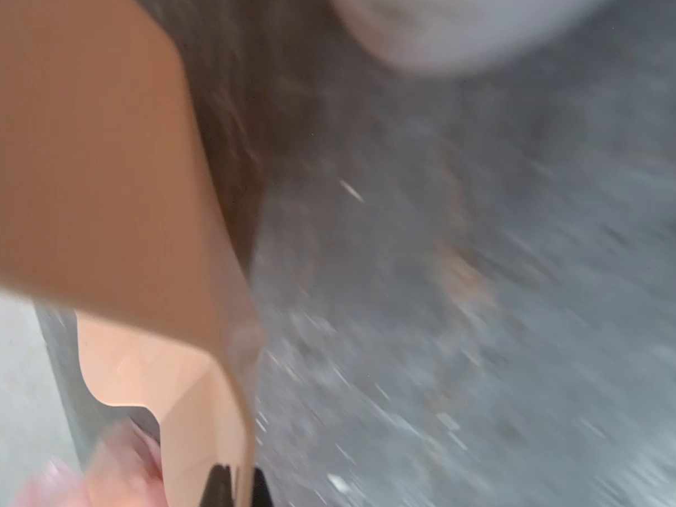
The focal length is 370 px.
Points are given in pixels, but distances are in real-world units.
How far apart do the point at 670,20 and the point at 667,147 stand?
2.0 centimetres

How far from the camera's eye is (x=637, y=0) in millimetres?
83

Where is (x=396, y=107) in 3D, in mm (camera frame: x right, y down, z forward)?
(13, -35, 106)

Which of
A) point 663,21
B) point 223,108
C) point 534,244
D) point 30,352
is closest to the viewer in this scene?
point 663,21

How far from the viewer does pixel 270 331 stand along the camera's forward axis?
164 mm

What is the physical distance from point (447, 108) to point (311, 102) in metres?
0.038

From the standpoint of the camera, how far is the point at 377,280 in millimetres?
129

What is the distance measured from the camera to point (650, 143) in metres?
0.090

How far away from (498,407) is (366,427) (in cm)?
5.2

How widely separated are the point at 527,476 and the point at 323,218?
0.098 metres

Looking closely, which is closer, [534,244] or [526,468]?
[534,244]

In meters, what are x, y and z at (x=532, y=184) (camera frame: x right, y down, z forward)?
(0.042, -0.014, 0.100)

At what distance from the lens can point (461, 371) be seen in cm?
12.8

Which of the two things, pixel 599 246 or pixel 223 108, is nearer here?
pixel 599 246

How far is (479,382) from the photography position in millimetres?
127

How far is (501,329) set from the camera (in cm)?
11.7

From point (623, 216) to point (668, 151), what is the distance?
1.3 centimetres

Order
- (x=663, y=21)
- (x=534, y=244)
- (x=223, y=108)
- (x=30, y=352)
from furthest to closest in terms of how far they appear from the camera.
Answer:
1. (x=30, y=352)
2. (x=223, y=108)
3. (x=534, y=244)
4. (x=663, y=21)

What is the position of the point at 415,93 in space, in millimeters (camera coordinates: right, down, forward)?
(17, -37, 103)

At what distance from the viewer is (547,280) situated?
10.7cm

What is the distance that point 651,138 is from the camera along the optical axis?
90mm

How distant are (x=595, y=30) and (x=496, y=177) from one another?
29 mm

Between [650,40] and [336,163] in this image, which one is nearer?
[650,40]
